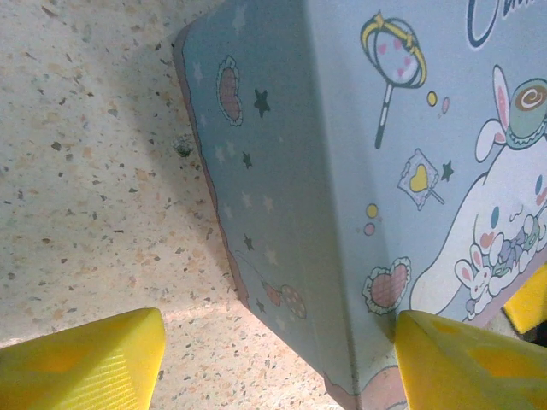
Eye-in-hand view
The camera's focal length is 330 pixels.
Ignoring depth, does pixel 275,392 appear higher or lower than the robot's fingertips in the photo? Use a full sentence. In the photo, pixel 275,392 appears lower than the robot's fingertips.
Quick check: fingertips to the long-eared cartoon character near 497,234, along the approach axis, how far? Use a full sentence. The remaining forward travel before the fingers are even with the long-eared cartoon character near 497,234 is 3.1 cm.
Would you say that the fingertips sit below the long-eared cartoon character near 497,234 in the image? Yes.
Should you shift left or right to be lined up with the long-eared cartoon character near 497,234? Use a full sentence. Measured against the claw, the long-eared cartoon character near 497,234 lies right.
